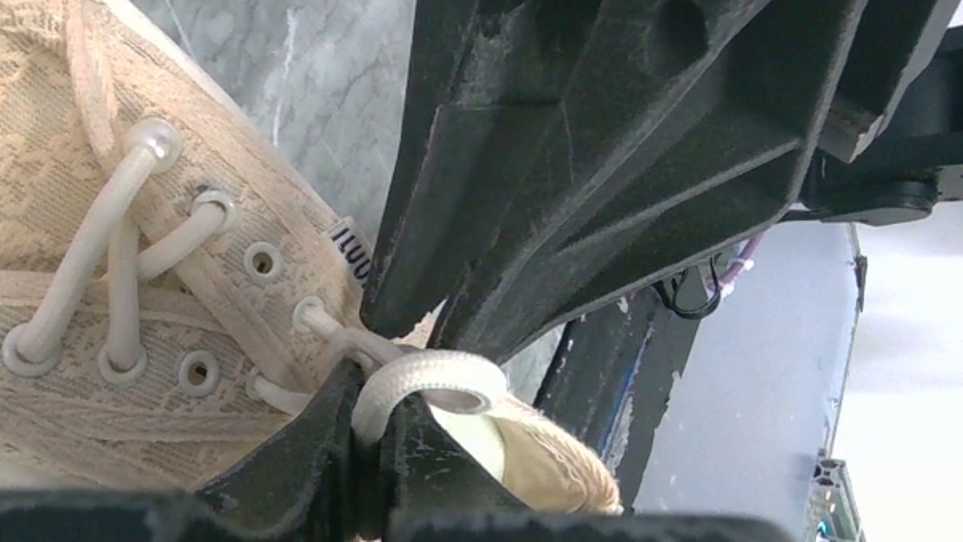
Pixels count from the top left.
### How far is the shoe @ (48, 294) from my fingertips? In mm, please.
67

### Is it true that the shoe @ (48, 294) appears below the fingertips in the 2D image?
no

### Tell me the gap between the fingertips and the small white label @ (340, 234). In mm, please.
33

